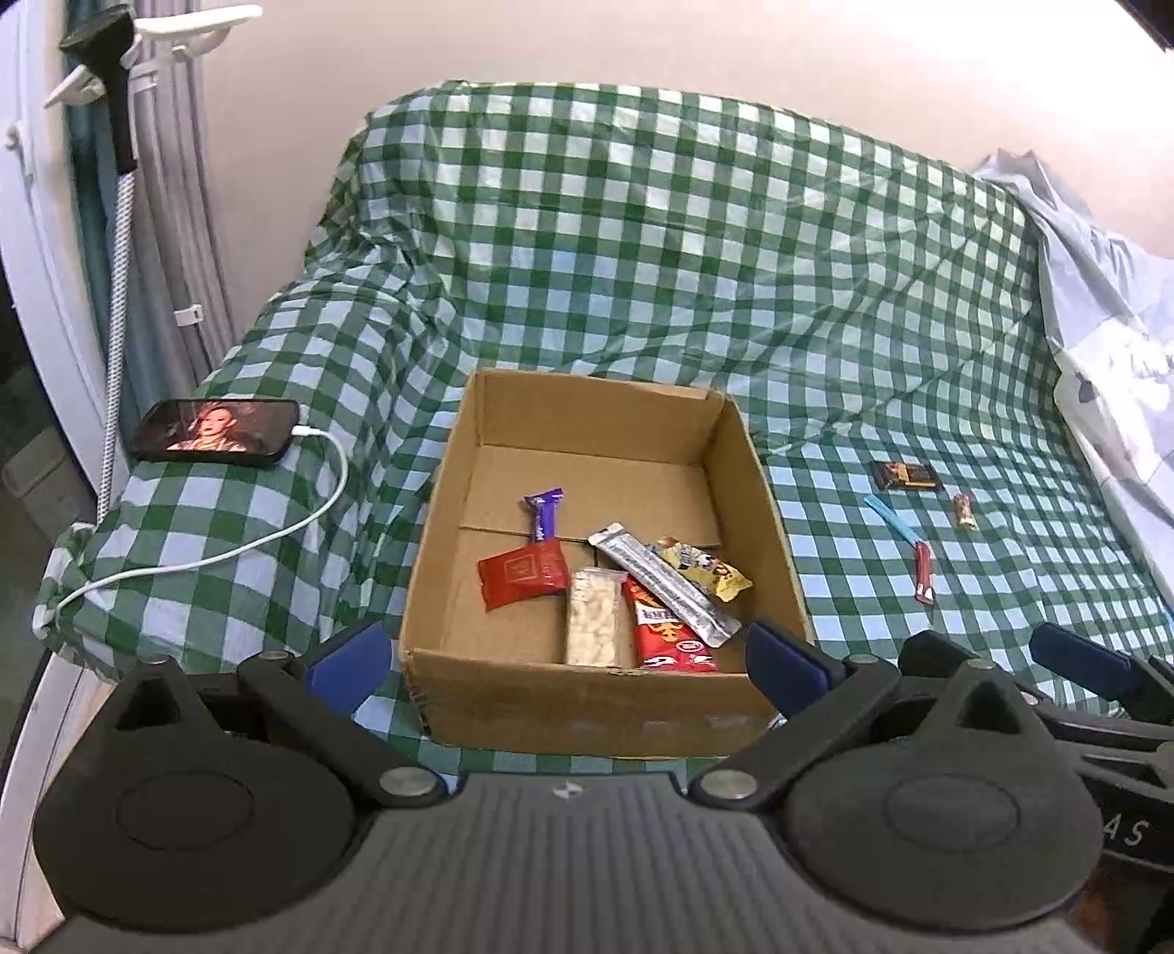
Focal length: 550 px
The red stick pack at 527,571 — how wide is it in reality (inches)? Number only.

1.8

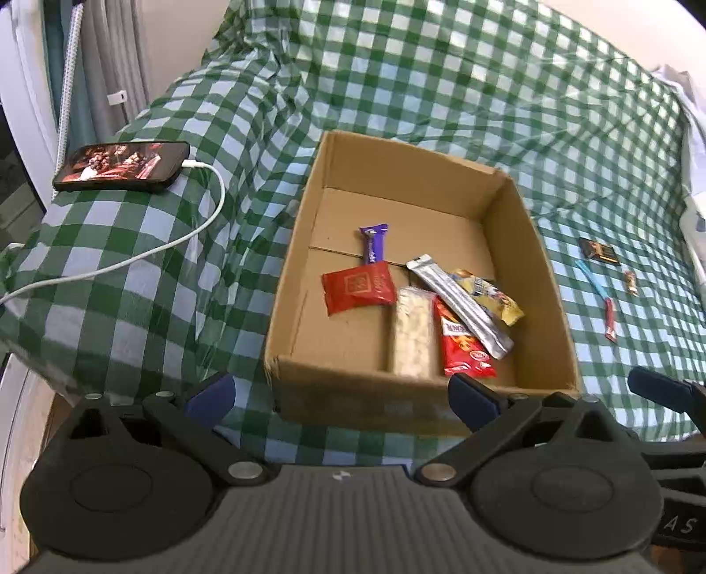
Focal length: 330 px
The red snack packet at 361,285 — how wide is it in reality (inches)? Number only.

1.8

